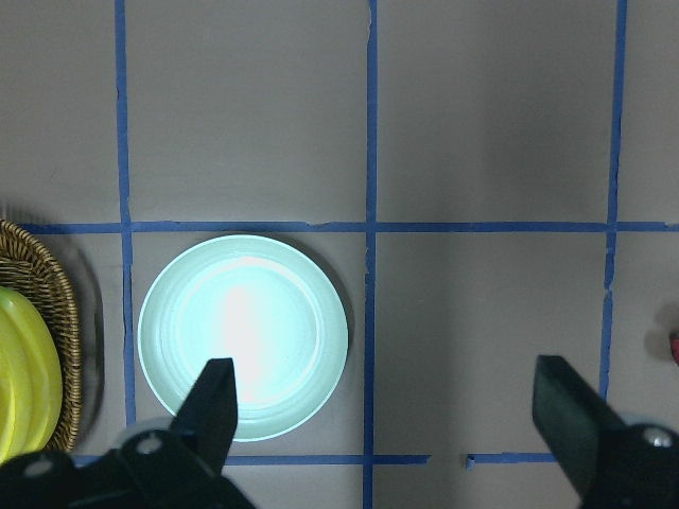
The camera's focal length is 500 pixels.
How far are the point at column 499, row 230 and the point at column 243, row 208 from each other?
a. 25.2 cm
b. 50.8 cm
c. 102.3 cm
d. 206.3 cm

a

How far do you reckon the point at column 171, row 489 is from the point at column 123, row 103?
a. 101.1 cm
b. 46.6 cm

b

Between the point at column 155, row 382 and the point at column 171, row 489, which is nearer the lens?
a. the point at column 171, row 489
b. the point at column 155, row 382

a

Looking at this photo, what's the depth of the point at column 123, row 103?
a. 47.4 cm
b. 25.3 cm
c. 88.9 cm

a

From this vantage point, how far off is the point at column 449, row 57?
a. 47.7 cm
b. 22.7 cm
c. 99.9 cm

a

